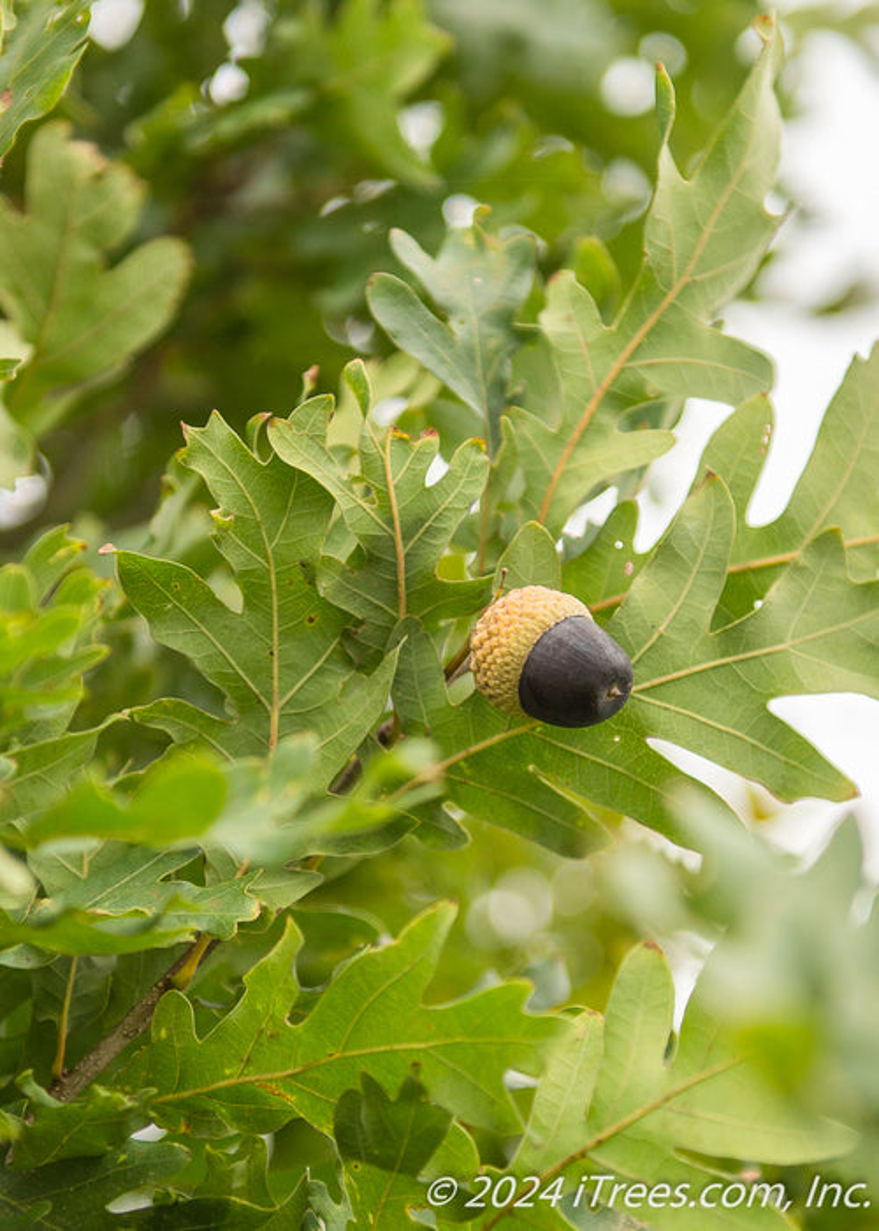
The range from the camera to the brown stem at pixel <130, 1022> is 0.275 m.
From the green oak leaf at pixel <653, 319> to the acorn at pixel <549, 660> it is 0.064 m.
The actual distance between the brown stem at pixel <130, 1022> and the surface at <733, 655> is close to 0.102 m.
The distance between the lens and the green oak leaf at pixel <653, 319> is 0.299 m.
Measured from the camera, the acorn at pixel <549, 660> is 0.266 m away.
